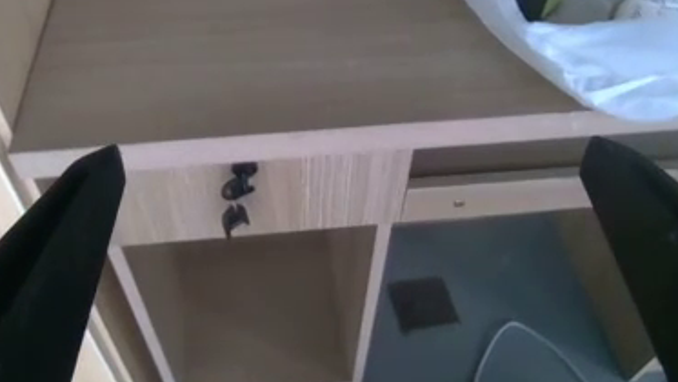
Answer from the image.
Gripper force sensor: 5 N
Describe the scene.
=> A wooden desk is seen from above between two black gripper fingers, with a white plastic bag on its top right. Below the desktop, a drawer on the left has black keys hanging from its lock, with an open compartment under it. To the right is an open space showing a blue-grey floor with a dark square on it.
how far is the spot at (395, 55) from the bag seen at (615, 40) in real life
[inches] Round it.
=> 7 in
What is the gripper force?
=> The gripper force reads 5 N.
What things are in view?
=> Wooden desk, drawer with keys, open shelf, white plastic bag, black gripper fingers
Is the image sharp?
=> No, the image is rather soft and low in detail.
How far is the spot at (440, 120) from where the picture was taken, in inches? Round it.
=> 19 in
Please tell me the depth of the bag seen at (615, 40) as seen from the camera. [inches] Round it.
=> 17 in
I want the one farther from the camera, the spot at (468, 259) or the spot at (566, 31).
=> the spot at (468, 259)
